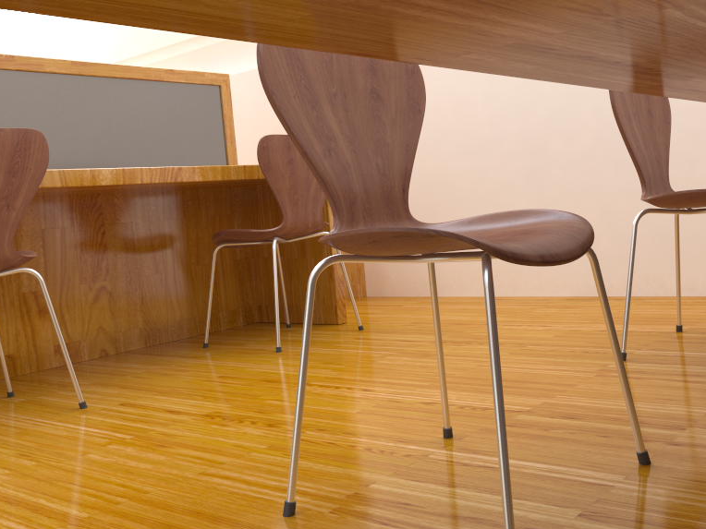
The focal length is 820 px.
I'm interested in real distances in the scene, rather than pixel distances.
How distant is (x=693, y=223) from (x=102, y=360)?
83.7 inches

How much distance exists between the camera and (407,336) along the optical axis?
2660mm

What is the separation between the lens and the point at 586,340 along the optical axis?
7.57ft

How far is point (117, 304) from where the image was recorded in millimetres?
2870

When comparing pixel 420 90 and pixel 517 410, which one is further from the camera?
pixel 517 410

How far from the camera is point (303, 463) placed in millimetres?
1409

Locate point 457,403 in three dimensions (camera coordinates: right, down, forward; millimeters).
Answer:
(220, 293, 1723)

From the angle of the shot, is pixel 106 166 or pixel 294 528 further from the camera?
pixel 106 166

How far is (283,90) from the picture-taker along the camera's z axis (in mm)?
1158

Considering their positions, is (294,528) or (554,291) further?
(554,291)

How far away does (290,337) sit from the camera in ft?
9.43

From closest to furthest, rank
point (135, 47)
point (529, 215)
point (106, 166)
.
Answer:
point (529, 215) < point (106, 166) < point (135, 47)

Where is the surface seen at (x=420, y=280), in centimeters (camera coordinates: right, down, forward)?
(31, 7, 375)

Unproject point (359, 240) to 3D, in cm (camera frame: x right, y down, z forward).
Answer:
(1, -3, 106)

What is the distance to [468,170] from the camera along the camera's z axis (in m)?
3.52

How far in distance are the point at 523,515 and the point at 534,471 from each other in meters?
0.18

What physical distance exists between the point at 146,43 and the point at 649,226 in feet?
10.4

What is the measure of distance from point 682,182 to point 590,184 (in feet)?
1.16

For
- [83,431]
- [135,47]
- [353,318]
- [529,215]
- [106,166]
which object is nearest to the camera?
[529,215]

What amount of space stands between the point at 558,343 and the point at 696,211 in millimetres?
521

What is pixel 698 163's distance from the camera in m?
2.91

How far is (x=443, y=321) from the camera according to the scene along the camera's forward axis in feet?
9.56

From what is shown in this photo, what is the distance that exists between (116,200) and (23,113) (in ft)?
1.38
